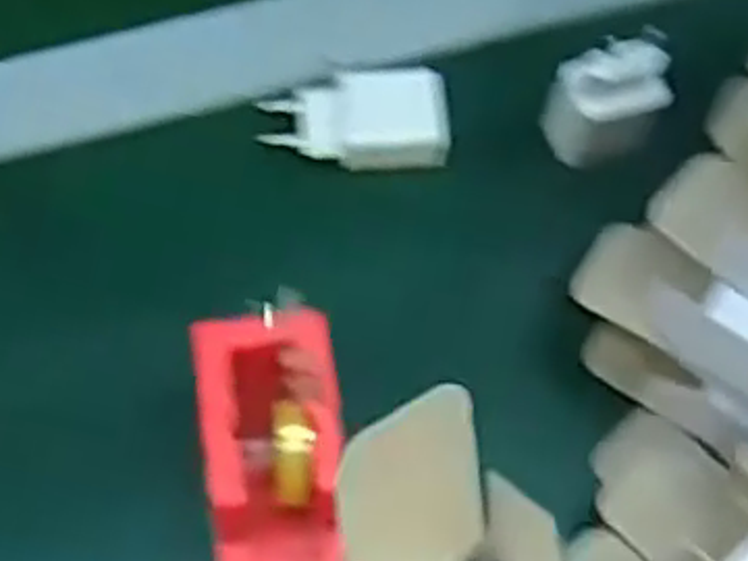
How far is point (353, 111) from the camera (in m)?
0.537
